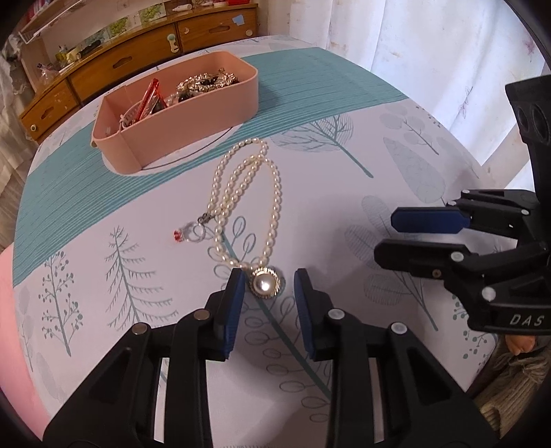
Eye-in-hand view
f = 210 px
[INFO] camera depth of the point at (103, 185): 168 millimeters
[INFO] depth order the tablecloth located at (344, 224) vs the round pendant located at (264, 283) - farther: the tablecloth
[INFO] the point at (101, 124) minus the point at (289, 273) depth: 25 millimeters
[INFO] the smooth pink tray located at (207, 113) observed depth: 170 millimeters
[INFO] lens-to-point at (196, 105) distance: 157 millimeters
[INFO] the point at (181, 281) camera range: 128 millimeters
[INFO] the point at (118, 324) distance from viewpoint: 109 millimeters
